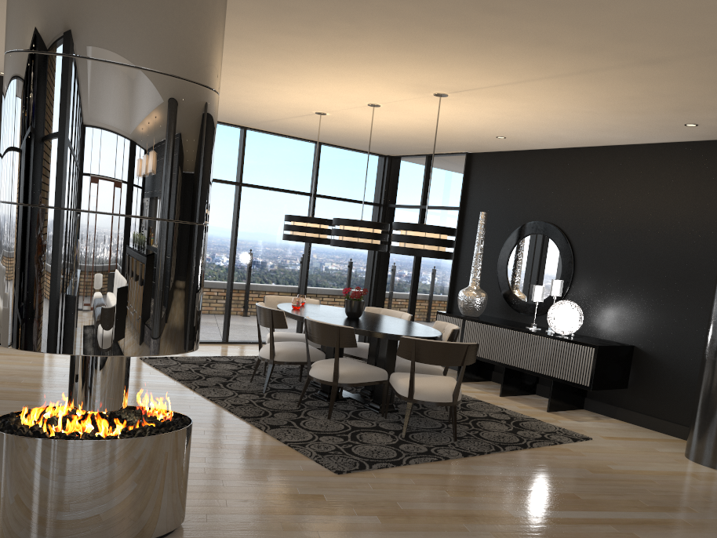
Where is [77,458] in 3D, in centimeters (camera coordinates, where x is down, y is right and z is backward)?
(80, -119, -286)

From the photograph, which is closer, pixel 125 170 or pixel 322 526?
pixel 125 170

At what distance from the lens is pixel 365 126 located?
7760 mm

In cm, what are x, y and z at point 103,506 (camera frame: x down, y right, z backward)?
(103, -110, -291)

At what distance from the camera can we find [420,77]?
5.29 meters

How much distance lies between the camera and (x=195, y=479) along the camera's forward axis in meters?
3.97

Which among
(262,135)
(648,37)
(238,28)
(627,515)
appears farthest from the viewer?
(262,135)

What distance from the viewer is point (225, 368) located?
7218mm

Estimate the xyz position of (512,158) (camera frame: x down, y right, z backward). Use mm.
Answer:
(-1293, 1808, -8293)

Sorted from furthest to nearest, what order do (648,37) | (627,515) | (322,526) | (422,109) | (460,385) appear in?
1. (422,109)
2. (460,385)
3. (627,515)
4. (648,37)
5. (322,526)

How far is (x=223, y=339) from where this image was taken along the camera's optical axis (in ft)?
29.1

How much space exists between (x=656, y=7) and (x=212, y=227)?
20.3 feet

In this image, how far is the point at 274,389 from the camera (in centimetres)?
647

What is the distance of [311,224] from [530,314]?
272 centimetres

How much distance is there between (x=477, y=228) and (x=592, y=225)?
1644 mm

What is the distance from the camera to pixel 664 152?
267 inches

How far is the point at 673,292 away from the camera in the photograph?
6.56 m

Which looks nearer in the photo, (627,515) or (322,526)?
(322,526)

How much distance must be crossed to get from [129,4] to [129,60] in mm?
213

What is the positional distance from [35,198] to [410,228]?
3.29 m

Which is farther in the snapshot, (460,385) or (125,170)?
(460,385)

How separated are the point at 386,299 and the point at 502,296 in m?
2.17

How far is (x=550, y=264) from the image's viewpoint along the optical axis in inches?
304
